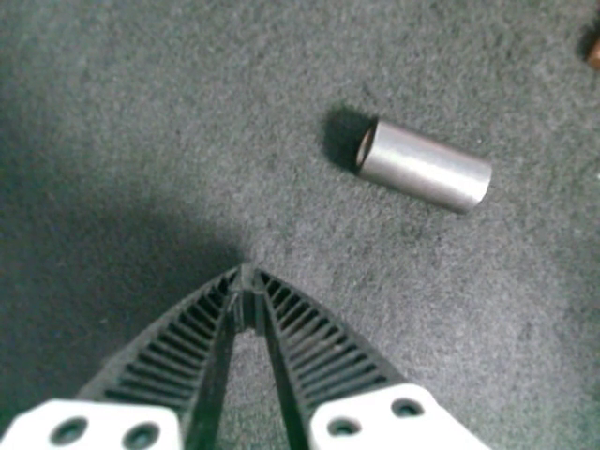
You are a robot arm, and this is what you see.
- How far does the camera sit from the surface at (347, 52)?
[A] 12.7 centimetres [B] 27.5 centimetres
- [A]
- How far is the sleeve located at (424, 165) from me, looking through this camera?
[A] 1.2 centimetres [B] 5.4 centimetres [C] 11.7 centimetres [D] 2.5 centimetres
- [C]
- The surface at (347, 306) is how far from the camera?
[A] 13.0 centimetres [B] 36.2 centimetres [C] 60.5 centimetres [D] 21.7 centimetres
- [A]
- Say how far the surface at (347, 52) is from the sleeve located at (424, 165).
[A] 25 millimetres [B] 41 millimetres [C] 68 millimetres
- [B]
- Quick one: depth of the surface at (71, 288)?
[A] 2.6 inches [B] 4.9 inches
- [B]
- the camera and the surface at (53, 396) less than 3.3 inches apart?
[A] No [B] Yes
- [A]
